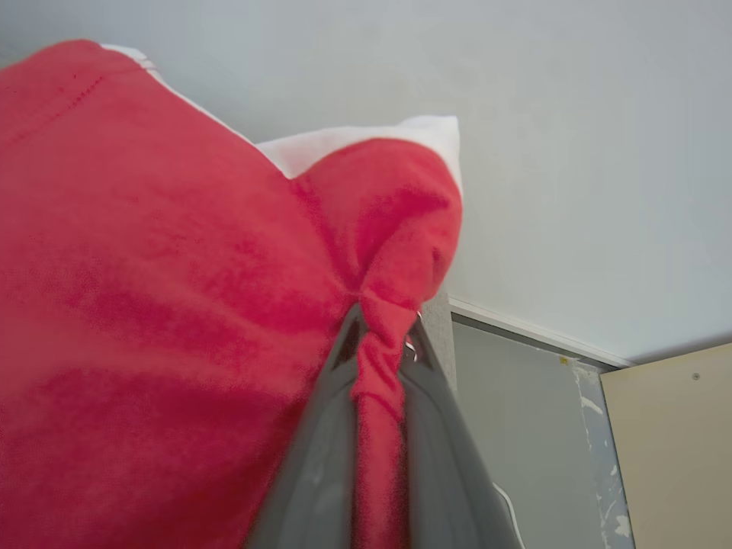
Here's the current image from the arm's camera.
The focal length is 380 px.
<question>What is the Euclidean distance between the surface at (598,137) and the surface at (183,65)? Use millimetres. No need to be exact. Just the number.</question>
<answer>380</answer>
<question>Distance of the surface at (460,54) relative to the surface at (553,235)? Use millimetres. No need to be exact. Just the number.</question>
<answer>251</answer>
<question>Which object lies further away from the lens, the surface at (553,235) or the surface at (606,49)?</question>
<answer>surface at (553,235)</answer>
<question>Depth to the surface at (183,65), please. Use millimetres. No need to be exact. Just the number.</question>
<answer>343</answer>
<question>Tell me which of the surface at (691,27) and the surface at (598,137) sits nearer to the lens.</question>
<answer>surface at (691,27)</answer>
